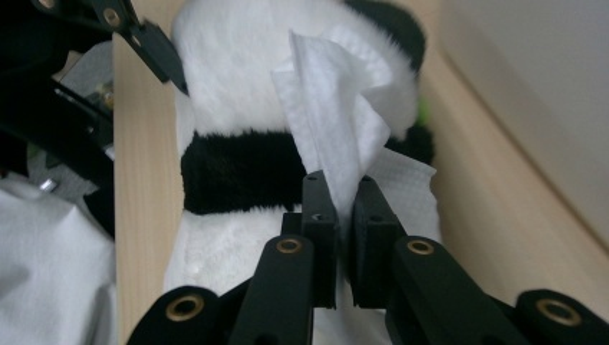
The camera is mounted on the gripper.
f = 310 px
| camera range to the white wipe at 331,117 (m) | 0.094 |
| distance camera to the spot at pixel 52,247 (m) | 0.321 |
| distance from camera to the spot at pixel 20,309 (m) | 0.287 |
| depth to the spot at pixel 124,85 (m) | 0.341 |
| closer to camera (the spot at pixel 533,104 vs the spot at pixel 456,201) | spot at pixel 533,104 |
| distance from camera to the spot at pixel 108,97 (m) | 1.100 |
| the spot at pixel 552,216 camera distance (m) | 0.196 |
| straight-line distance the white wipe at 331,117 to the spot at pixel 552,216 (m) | 0.186 |
